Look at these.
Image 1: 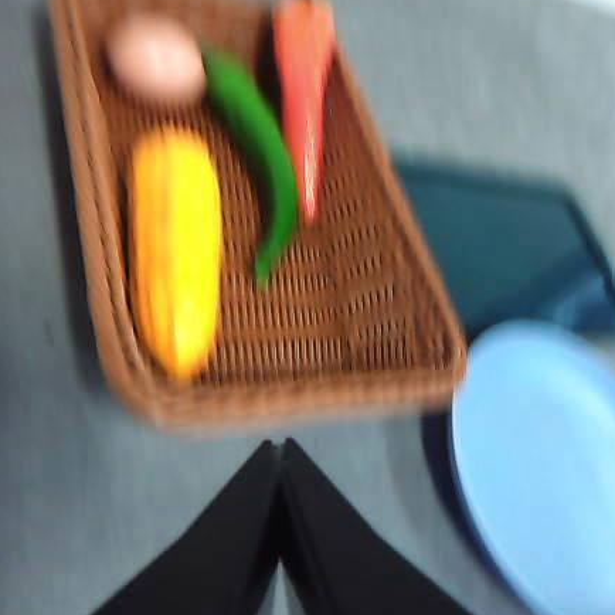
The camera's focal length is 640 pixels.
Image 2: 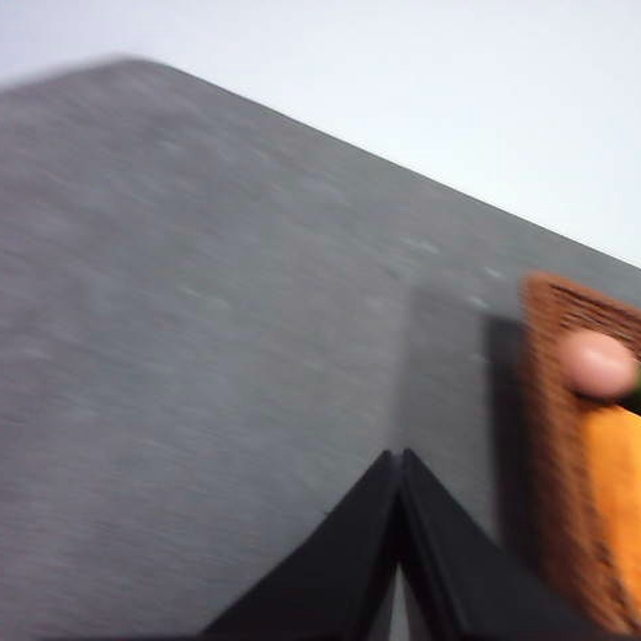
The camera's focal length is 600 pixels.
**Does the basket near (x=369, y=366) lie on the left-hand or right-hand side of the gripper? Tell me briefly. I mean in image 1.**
The answer is right.

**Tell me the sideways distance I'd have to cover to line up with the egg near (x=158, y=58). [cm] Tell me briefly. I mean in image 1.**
It's 7.3 cm to the left.

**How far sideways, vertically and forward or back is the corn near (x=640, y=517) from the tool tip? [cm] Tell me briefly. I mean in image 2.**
10.4 cm to the right, 10.1 cm down and 11.3 cm forward, relative to the hand.

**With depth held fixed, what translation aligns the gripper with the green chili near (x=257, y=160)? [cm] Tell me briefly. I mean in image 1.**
Adjust 1.5 cm to the left and 1.4 cm up.

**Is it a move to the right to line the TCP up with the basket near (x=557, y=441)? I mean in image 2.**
yes

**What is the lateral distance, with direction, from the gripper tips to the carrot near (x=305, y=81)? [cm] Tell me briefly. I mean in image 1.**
Roughly 1.5 cm to the right for the carrot near (x=305, y=81).

